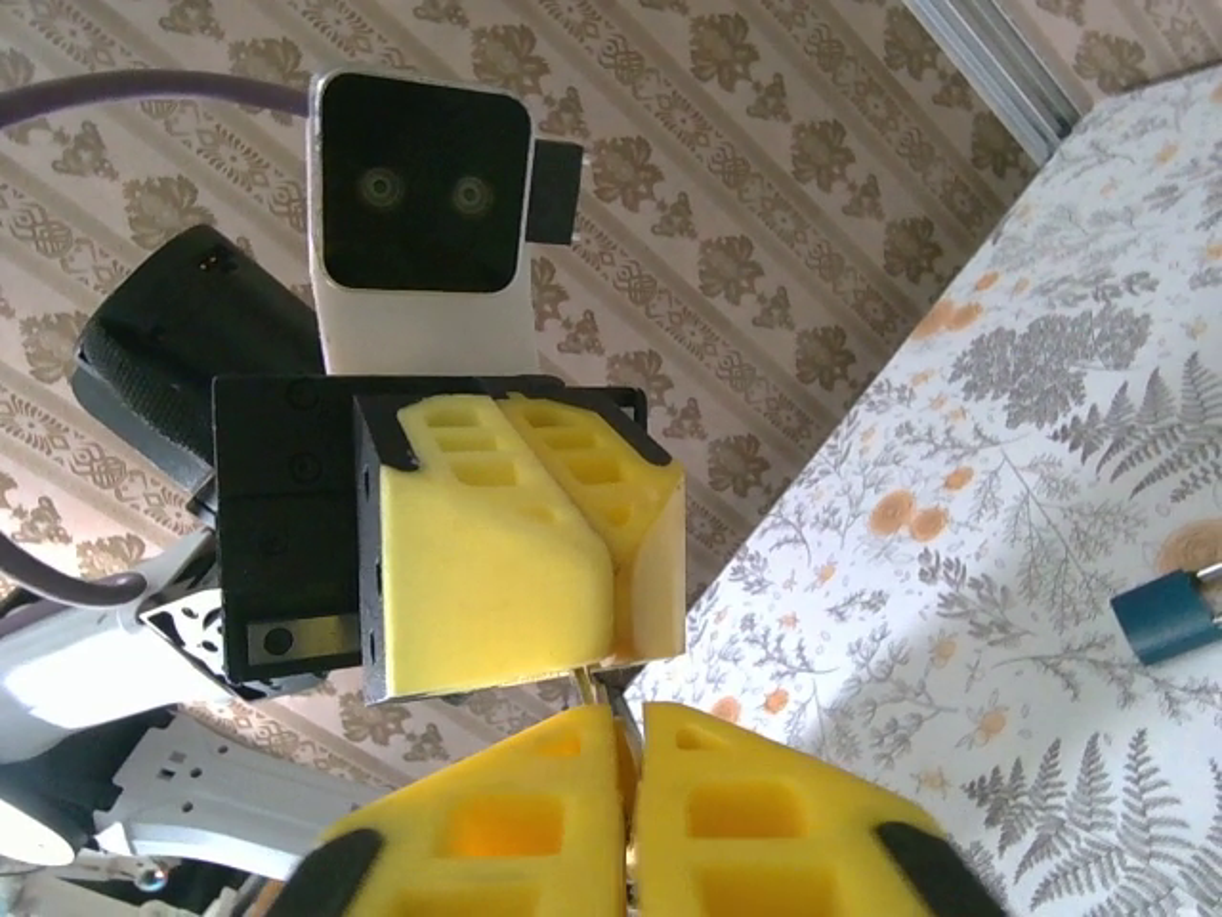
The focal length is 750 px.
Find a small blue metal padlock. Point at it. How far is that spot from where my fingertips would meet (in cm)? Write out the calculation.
Where the fingertips would meet: pixel (626, 742), depth ≈ 9.3 cm
Small blue metal padlock: pixel (1169, 616), depth ≈ 33.6 cm
Ahead = object depth − fingertip depth = 33.6 − 9.3 = 24.3 cm
Right of the fingertips ≈ 25.1 cm
Down from the fingertips ≈ 3.7 cm
Straight-line distance = √(ahead² + right² + down²) = √(24.3² + 25.1² + 3.7²) = 35.1 cm
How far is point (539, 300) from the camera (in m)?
0.693
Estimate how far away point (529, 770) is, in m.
0.074
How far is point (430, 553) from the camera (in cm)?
10.3
